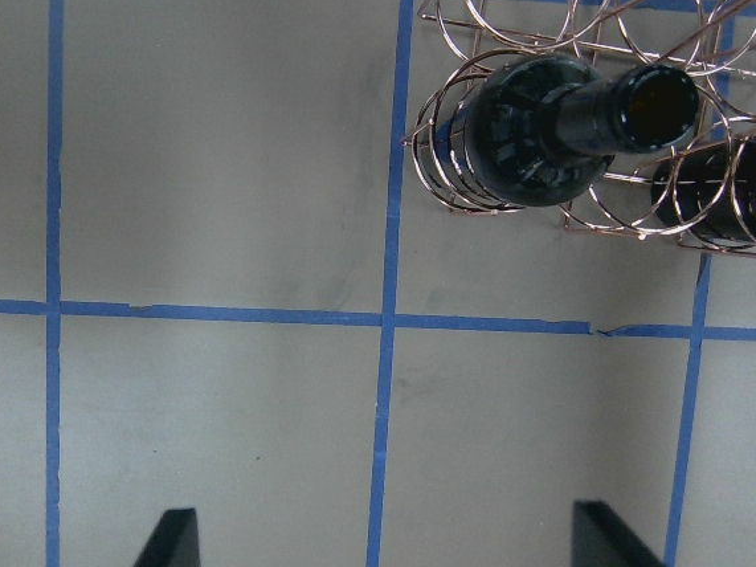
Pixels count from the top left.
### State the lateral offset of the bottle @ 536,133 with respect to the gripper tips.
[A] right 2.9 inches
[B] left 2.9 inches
[A] right 2.9 inches

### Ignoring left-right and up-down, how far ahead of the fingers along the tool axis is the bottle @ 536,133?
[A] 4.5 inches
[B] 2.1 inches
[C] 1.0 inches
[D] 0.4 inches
[A] 4.5 inches

